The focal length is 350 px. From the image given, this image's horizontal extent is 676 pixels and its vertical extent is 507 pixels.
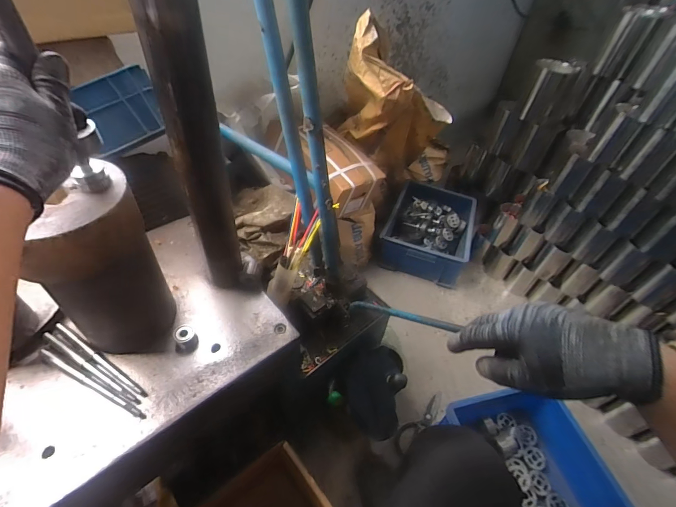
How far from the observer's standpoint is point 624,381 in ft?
0.92

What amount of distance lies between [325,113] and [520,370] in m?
1.25

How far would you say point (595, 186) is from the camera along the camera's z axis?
0.86 m

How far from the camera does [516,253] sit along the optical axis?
117.6cm

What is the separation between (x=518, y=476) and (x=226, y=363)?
2.437ft

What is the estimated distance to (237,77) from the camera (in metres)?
1.02

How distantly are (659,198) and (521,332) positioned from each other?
662 mm

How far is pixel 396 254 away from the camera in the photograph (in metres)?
1.20

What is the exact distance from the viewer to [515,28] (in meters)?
1.54

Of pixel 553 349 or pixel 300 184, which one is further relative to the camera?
pixel 300 184

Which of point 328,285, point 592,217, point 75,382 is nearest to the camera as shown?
point 75,382

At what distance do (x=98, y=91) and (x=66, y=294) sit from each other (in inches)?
14.86

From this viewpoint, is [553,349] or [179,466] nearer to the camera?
[553,349]

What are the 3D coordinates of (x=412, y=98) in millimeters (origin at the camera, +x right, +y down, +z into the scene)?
(207, -433, 966)

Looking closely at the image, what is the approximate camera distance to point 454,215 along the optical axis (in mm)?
1278

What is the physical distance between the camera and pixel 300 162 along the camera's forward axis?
0.60m

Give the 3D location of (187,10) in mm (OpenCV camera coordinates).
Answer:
(-149, -240, 342)

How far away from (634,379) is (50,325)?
0.72 meters

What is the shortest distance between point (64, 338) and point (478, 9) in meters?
1.74

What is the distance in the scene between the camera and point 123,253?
0.43 metres

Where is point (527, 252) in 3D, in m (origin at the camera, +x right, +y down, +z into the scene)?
(0.621, -0.002, 1.134)

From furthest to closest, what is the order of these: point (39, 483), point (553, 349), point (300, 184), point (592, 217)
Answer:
point (592, 217), point (300, 184), point (39, 483), point (553, 349)

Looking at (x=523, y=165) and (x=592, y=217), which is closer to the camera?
(x=592, y=217)
